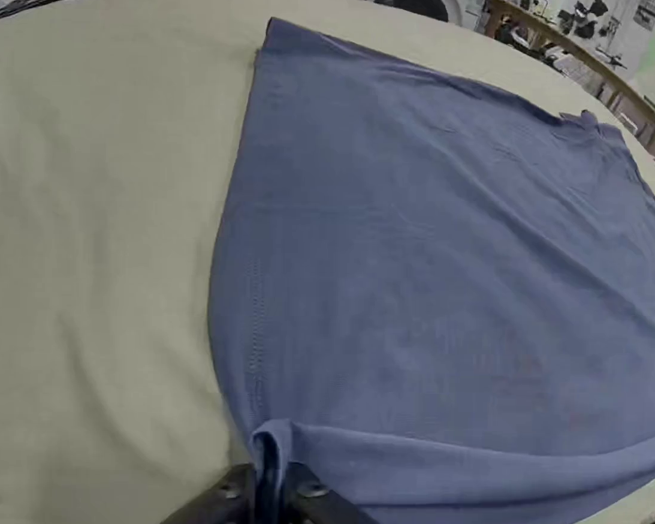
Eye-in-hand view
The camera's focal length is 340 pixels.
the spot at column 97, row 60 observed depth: 26 centimetres
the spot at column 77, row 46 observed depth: 28 centimetres
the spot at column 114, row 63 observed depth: 25 centimetres
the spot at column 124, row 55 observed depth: 27 centimetres
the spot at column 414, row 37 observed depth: 52 centimetres
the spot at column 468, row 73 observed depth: 45 centimetres
